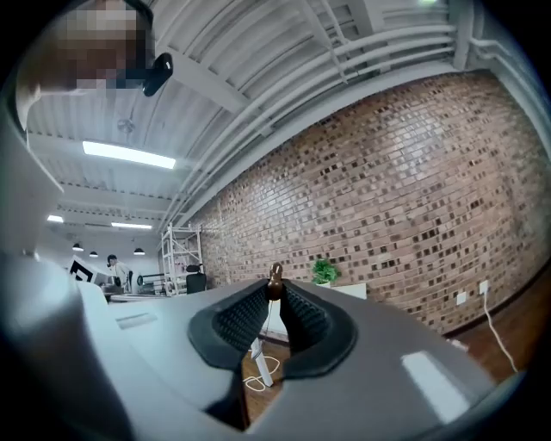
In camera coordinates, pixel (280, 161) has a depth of 1.44 m.
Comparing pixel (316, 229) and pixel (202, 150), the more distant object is pixel (202, 150).
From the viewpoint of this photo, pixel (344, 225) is 0.98 m away.
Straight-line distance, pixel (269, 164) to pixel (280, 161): 0.15 m.
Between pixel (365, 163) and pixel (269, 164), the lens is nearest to pixel (365, 163).
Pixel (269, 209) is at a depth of 1.46 m.
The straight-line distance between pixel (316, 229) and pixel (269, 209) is 0.58 m.
